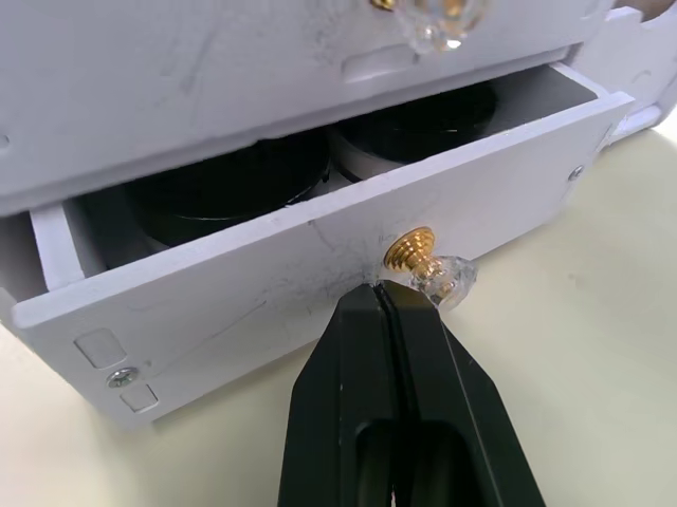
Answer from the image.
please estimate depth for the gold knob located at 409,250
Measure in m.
0.093 m or so.

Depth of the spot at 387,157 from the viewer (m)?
It's 0.115 m away.

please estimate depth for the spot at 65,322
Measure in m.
Its depth is about 0.061 m.

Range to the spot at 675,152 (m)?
It's roughly 0.194 m from the lens.

